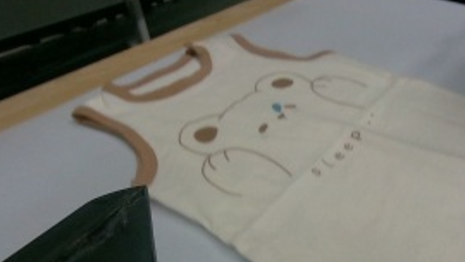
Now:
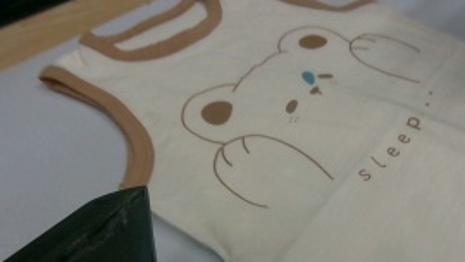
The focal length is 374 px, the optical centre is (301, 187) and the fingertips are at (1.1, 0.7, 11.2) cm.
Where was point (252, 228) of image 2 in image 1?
[228, 208]
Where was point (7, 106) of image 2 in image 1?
[48, 135]
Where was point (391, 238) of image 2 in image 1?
[333, 212]
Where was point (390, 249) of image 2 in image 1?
[331, 219]
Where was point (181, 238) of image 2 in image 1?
[176, 216]
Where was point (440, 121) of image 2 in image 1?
[377, 133]
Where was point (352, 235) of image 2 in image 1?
[303, 211]
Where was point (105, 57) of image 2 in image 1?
[122, 100]
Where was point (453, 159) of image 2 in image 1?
[385, 159]
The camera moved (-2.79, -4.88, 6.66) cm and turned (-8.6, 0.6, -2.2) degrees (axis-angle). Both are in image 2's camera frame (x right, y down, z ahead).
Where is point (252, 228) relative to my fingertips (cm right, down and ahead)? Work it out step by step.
Match in image 1: (228, 208)
Lens distortion: small
With the camera's turn undone = (228, 208) rotated by (8.6, -0.6, 2.2) degrees = (224, 149)
Disparity in y = 149 − 228 = -79 px
Pixels from centre = 149 − 187 = -38 px
Depth = (focal length × move down − pixels from centre × move ahead) / disparity = (374 × (-4.88) − (-38) × 6.66) / (-79) = (-1825.12 − (-253.08)) / (-79) = -1572.04 / (-79) = 19.9 cm
Right of the camera = (x − centre x) × depth / focal length = (252 − 301) × 19.9 / 374 = -2.6 cm
Down from the camera = (y − centre y) × depth / focal length = (228 − 187) × 19.9 / 374 = 2.2 cm
Offset = (right, down, depth) − fingertips = (-2.6, 2.2, 19.9) − (1.1, 0.7, 11.2) = (-3.7, 1.5, 8.7) cm
Between the fingers? no
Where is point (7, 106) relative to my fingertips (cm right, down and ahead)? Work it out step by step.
Match in image 1: (48, 135)
Lens distortion: small
With the camera's turn undone = (48, 135) rotated by (8.6, -0.6, 2.2) degrees = (37, 65)
Disparity in y = 65 − 106 = -41 px
Pixels from centre = 65 − 187 = -122 px
Depth = (focal length × move down − pixels from centre × move ahead) / disparity = (374 × (-4.88) − (-122) × 6.66) / (-41) = (-1825.12 − (-812.52)) / (-41) = -1012.6 / (-41) = 24.7 cm
Right of the camera ≈ -19.6 cm
Down from the camera ≈ -5.5 cm
Offset = (right, down, depth) − fingertips = (-19.6, -5.5, 24.7) − (1.1, 0.7, 11.2) = (-20.7, -6.2, 13.5) cm
Between the fingers? no
